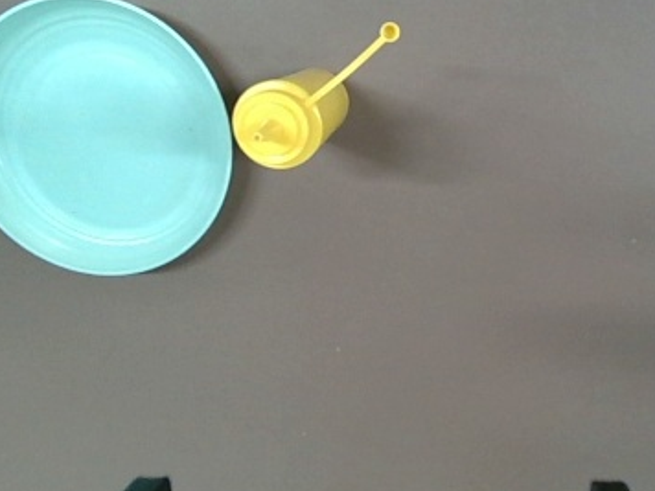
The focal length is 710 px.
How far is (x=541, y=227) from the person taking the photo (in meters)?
0.515

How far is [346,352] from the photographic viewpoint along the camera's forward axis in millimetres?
571

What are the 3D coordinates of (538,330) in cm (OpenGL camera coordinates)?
(16.4, -6.6, -53.9)

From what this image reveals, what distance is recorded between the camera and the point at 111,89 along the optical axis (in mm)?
535

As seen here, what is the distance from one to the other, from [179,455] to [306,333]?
15.9 centimetres

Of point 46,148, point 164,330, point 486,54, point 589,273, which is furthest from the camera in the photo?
point 164,330

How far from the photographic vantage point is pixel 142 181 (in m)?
0.550

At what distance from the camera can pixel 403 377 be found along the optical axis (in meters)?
0.569

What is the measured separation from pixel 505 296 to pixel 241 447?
0.833 ft

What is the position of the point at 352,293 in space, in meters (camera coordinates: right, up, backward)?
(0.021, -0.037, -0.555)

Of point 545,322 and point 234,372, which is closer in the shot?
point 545,322

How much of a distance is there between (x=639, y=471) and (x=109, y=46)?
0.525m

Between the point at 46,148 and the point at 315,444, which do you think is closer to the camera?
the point at 46,148

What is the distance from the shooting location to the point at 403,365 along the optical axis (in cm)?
56.6

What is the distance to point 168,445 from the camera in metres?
0.621

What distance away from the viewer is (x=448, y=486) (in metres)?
0.591

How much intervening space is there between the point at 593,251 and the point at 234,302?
0.280 metres

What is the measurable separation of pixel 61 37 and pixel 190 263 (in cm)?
18.4

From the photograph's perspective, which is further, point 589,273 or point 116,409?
point 116,409

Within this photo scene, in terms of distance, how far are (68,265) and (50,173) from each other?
2.73 inches

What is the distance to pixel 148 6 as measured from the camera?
520mm

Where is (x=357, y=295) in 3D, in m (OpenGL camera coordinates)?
(0.025, -0.038, -0.555)

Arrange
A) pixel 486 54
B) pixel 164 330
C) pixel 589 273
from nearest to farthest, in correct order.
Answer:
pixel 486 54 < pixel 589 273 < pixel 164 330
